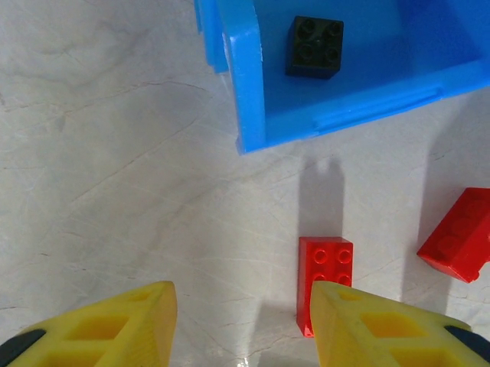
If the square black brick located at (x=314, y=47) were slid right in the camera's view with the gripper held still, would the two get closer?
no

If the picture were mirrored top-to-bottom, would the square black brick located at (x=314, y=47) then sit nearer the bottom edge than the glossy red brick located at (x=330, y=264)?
yes

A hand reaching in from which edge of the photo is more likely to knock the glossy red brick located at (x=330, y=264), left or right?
right

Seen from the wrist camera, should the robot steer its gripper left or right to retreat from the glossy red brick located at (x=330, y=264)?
left

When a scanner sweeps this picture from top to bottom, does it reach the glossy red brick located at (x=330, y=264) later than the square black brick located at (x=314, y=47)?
yes

